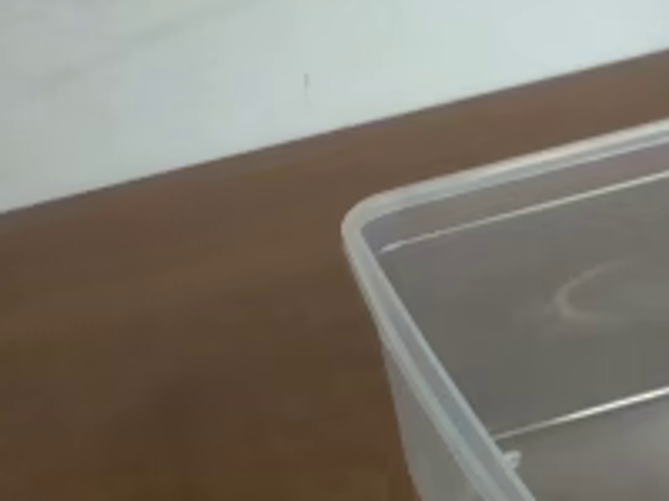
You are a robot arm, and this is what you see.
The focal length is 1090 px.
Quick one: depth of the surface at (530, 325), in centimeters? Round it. Roughly 36 cm from the viewpoint.
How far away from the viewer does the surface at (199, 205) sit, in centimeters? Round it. It's roughly 58 cm from the lens.
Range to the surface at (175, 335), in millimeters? It's 468 mm away.
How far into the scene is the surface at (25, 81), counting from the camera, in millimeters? About 582 mm from the camera.
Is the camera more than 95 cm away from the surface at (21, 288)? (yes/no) No.
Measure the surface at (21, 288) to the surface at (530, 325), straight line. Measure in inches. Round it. 11 in
